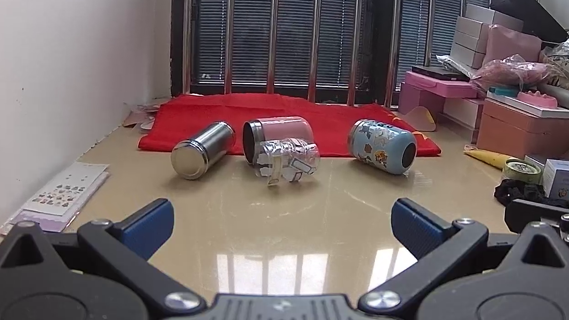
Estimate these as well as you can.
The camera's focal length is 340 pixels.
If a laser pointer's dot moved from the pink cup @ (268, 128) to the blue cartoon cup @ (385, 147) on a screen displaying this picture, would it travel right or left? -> Right.
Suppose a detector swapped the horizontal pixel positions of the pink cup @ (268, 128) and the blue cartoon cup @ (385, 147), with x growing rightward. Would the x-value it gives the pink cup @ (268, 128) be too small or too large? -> Too large.
